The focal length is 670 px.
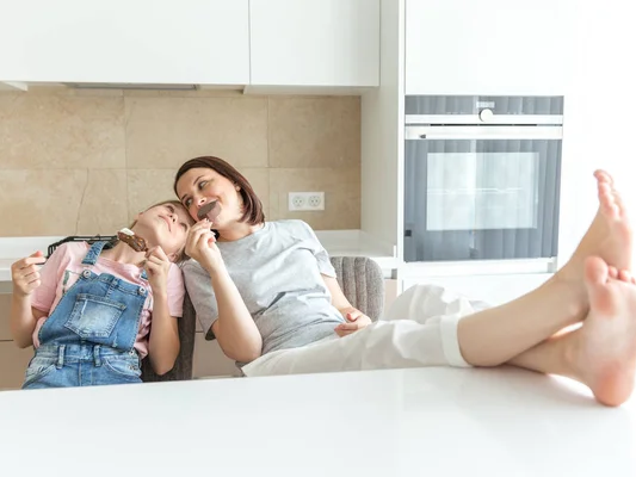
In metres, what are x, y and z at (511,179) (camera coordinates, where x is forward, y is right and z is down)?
(2.40, 0.70, -0.21)

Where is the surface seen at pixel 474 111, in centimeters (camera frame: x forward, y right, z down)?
(234, 55, -45)

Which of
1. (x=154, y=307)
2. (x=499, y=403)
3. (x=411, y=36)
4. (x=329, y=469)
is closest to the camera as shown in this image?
(x=329, y=469)

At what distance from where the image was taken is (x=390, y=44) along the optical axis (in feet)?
7.60

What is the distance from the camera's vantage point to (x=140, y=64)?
228 centimetres

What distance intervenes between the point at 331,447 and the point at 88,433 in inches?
11.0

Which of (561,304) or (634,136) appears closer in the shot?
(561,304)

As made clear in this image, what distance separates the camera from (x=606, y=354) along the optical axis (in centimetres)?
89

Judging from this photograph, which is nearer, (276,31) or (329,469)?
(329,469)

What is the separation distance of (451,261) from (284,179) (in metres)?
0.80

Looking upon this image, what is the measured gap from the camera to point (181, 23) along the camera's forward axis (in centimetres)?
228

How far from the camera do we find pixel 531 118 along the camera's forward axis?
2.38m

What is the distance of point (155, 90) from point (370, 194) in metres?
0.95

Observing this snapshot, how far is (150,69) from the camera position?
2.29 metres

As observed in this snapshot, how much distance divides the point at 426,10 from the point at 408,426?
5.91ft

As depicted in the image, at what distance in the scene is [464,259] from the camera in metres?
2.40

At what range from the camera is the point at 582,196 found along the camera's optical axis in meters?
2.63

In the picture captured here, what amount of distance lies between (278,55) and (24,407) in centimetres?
175

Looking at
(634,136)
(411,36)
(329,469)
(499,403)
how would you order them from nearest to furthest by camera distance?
(329,469) → (499,403) → (411,36) → (634,136)

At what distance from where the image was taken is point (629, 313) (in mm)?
889

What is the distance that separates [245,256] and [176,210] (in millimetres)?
223

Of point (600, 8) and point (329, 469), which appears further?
point (600, 8)

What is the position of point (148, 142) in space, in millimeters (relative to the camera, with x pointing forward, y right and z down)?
(2664, -678, -384)
